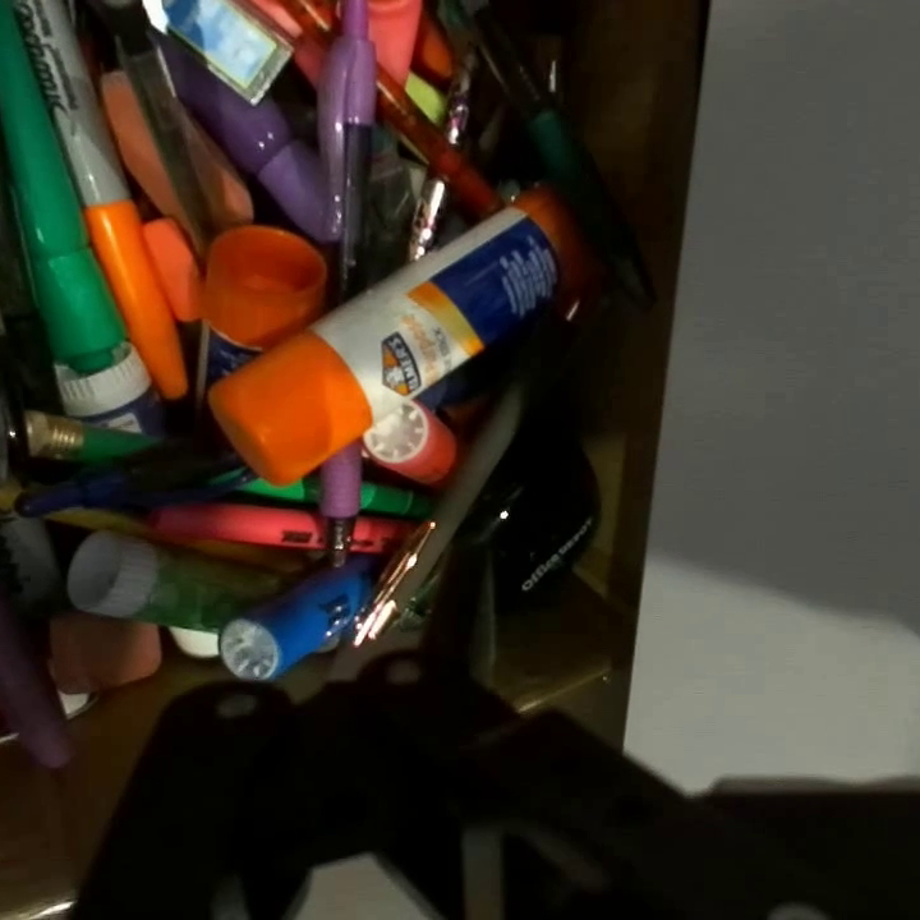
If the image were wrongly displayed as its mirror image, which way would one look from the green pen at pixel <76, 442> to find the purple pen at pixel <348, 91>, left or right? Left
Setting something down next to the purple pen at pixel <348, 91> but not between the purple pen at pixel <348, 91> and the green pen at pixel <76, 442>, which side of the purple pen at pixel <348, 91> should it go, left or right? Right
